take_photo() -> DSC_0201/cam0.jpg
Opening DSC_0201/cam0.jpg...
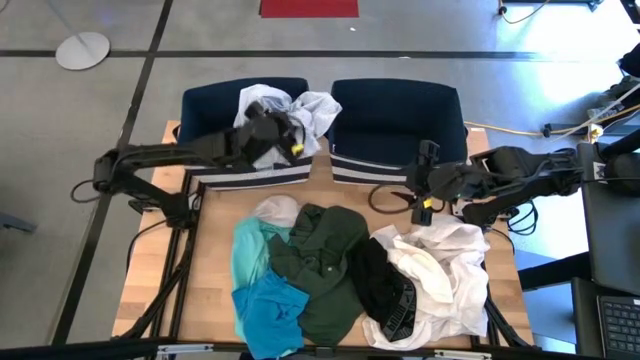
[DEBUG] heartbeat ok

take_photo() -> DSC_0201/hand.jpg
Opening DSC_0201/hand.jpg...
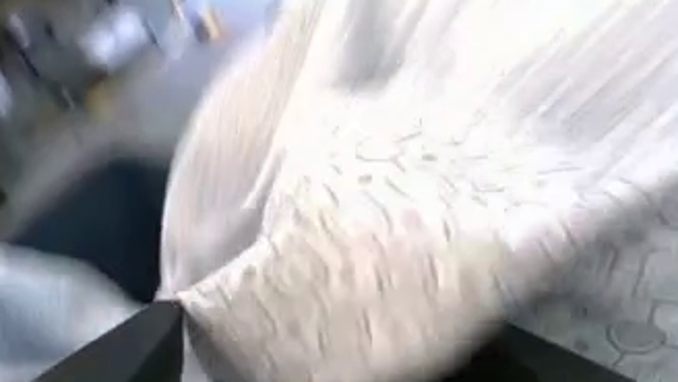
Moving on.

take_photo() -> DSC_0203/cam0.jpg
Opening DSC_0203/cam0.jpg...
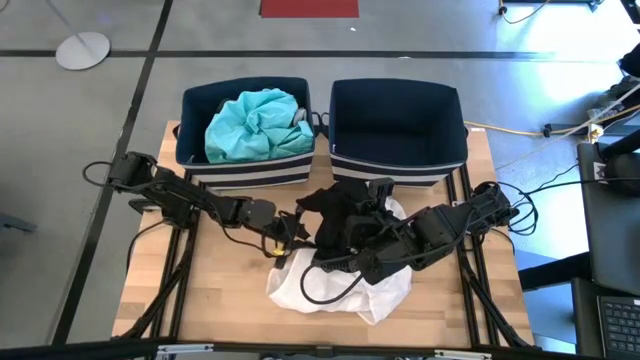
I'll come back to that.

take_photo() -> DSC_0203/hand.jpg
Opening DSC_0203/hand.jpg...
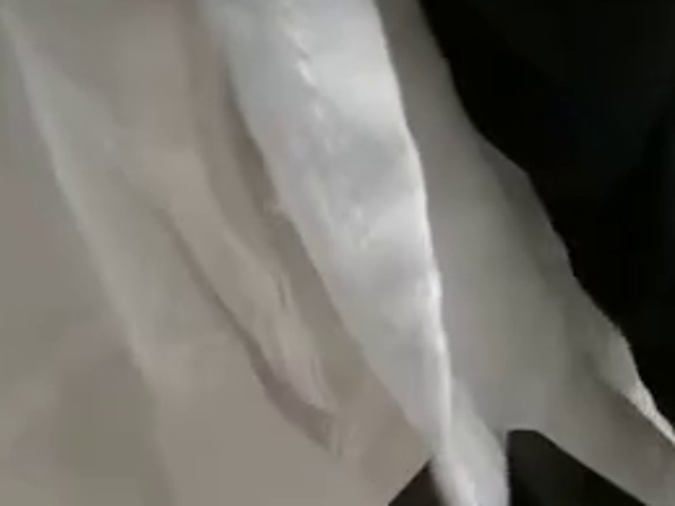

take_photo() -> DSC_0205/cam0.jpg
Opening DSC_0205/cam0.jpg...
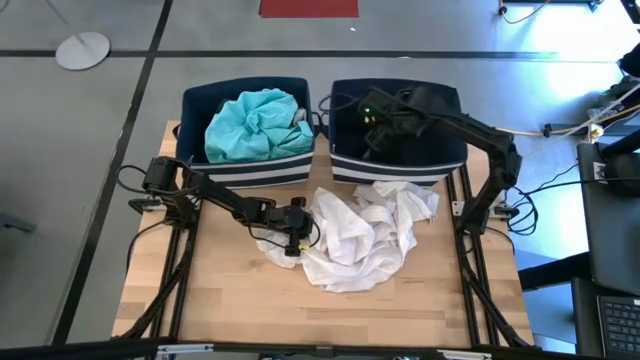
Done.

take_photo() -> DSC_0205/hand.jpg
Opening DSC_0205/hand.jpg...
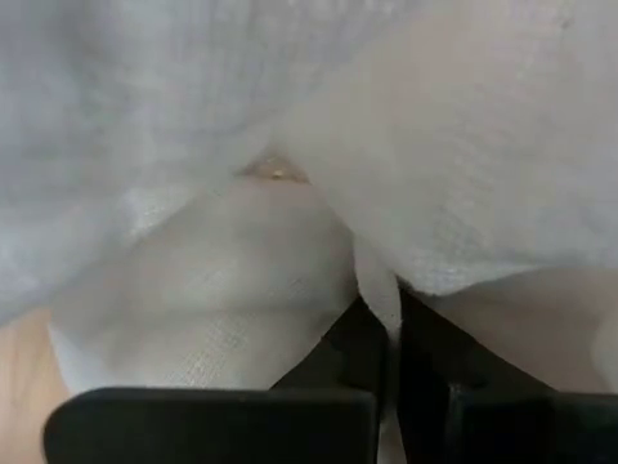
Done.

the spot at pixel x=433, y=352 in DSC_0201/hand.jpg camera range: 0.088 meters
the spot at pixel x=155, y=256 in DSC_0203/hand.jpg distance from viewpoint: 0.133 meters
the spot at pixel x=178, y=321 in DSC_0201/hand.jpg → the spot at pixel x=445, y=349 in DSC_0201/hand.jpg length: 0.037 meters
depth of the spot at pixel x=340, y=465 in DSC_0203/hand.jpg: 0.127 meters
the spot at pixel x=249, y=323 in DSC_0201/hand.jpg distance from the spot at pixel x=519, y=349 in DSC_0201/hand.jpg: 0.037 meters
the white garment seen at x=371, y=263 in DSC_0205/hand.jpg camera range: 0.095 meters
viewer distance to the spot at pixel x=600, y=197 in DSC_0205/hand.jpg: 0.080 meters
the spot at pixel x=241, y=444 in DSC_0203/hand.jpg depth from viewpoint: 0.133 meters
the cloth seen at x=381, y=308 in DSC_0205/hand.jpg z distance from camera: 0.088 meters
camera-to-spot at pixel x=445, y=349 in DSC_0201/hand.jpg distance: 0.088 meters
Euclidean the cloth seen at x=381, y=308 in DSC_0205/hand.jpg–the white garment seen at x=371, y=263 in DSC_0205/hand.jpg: 0.011 meters
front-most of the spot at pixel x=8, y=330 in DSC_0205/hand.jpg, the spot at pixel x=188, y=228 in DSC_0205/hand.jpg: the spot at pixel x=188, y=228 in DSC_0205/hand.jpg
